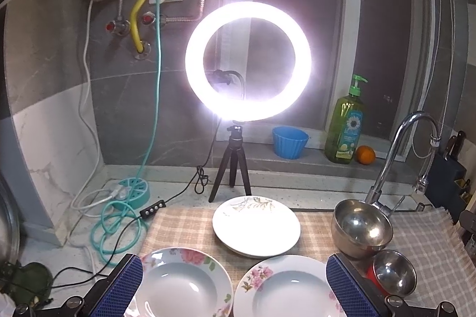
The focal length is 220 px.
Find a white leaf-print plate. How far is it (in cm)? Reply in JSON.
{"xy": [256, 226], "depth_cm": 47.1}
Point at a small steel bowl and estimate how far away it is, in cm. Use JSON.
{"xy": [394, 272], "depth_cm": 33.8}
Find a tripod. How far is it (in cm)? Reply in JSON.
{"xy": [235, 143], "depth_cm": 49.2}
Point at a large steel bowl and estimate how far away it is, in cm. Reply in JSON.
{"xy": [362, 228], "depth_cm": 42.9}
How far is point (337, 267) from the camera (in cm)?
9.5
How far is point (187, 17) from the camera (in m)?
0.371
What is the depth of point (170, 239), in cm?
42.2
